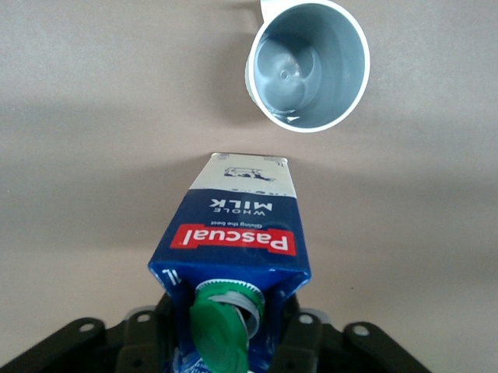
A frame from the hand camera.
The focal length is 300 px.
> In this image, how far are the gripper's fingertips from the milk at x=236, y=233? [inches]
1.8 in
